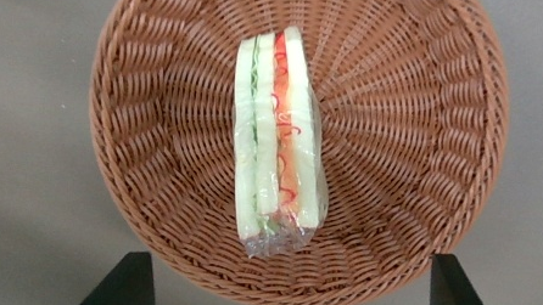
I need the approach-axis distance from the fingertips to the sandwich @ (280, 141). 126 millimeters.
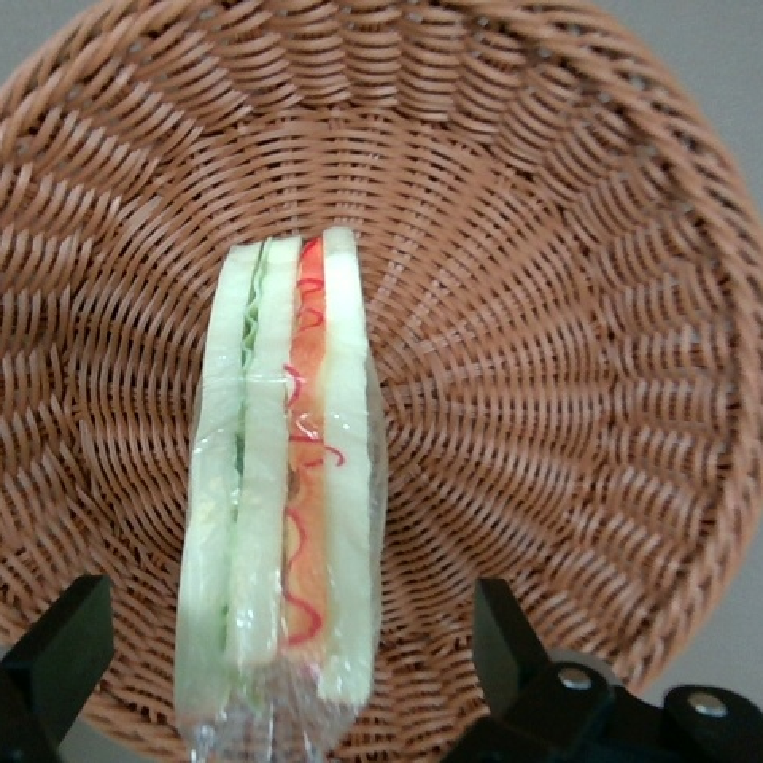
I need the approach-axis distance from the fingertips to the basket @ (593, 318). 87 millimeters.
